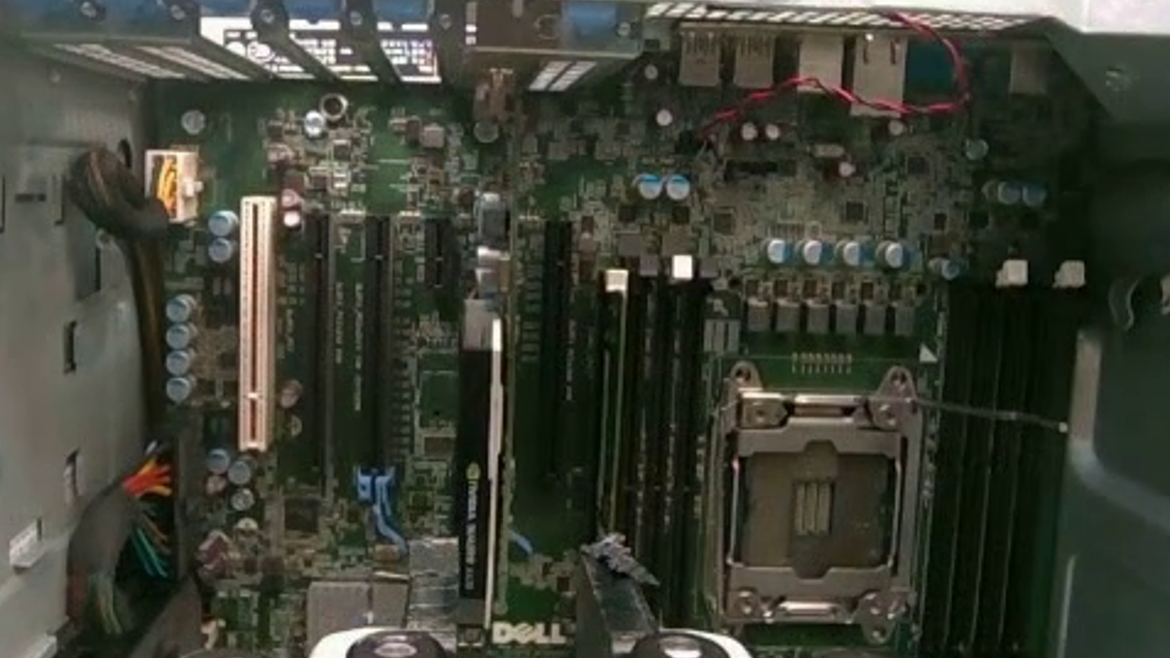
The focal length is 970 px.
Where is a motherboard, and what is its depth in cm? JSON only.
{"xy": [504, 335], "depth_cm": 26.7}
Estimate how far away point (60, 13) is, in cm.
21.9
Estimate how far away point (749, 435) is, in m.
0.338
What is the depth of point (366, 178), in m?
0.333
